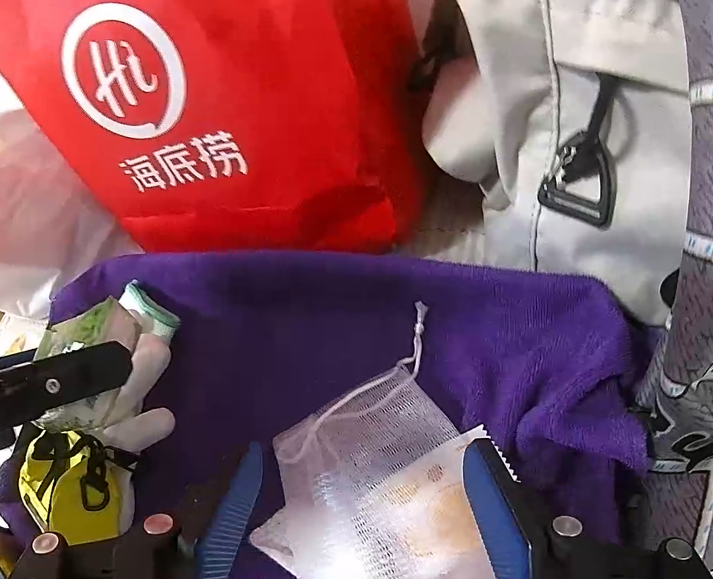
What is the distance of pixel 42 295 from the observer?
277 mm

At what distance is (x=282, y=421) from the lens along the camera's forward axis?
0.187 metres

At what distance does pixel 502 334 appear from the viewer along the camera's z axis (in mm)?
171

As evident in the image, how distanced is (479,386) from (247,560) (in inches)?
5.13

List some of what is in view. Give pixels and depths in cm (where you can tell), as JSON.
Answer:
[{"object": "grey backpack", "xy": [564, 123], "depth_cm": 14.0}, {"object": "red paper bag", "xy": [223, 90], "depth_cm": 16.2}, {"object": "white mesh drawstring bag", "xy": [374, 486]}]

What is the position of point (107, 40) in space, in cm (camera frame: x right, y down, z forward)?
(-11.8, -12.5, 14.1)

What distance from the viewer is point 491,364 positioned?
16.9cm

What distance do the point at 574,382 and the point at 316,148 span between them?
0.480ft

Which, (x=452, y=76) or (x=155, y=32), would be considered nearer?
(x=155, y=32)

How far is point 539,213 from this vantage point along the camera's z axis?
0.163 meters

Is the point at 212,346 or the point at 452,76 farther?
the point at 212,346

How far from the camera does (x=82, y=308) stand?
250mm

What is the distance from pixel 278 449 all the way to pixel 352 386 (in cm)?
4.6

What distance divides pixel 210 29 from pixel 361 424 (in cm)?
18.0

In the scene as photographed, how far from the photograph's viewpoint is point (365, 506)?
0.466 feet

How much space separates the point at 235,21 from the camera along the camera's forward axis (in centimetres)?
13.3

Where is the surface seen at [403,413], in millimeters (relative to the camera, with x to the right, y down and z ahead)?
(20, 51, 163)

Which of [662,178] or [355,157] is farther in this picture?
[355,157]
